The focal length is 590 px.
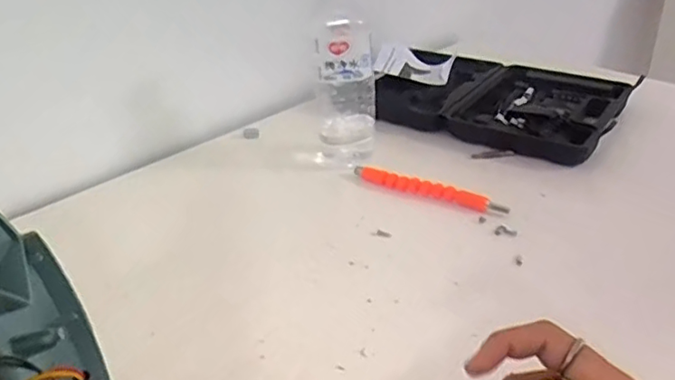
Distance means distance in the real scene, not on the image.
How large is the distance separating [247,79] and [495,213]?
309mm

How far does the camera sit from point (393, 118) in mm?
714

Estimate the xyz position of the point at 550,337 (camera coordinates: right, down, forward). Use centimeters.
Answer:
(11.2, 7.8, 30.8)

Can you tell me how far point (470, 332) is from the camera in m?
0.44

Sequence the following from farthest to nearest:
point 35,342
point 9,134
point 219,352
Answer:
point 9,134
point 219,352
point 35,342

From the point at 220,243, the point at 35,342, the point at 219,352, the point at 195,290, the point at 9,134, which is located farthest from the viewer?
the point at 9,134

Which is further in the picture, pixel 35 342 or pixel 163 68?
pixel 163 68

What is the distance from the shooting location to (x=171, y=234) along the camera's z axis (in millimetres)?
562

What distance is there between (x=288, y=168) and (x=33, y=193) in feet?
0.94

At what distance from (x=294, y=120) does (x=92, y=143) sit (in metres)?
0.24

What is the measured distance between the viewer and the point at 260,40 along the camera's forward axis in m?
0.63

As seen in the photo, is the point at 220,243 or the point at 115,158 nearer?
the point at 220,243

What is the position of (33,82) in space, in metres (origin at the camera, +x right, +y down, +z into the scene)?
(-0.327, -0.115, 0.631)

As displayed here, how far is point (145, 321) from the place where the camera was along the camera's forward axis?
18.55 inches

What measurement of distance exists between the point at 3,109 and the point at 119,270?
0.831 ft

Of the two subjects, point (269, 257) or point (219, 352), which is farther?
point (269, 257)

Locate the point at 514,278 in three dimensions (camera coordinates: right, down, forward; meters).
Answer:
(0.147, 0.073, 0.490)

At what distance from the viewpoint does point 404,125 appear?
708 mm

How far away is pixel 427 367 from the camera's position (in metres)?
0.41

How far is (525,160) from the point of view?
2.086 feet

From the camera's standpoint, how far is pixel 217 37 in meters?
0.64

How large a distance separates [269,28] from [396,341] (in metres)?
0.36
